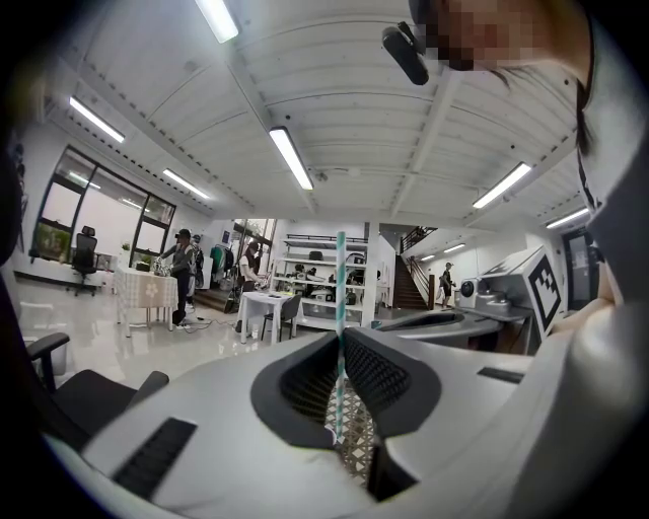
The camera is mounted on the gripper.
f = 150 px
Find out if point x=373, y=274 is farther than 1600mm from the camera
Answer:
yes
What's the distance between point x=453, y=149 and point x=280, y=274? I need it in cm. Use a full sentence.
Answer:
The direct distance between point x=453, y=149 and point x=280, y=274 works out to 341.4cm.
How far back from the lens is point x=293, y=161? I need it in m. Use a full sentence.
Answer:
The camera is separated from point x=293, y=161 by 1.552m.
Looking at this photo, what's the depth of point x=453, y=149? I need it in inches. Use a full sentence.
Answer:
The estimated depth of point x=453, y=149 from the camera is 50.5in.
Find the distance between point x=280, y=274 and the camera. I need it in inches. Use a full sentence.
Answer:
The range from the camera to point x=280, y=274 is 117.8in.
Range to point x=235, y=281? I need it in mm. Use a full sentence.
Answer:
Measured from the camera, point x=235, y=281 is 1931mm away.
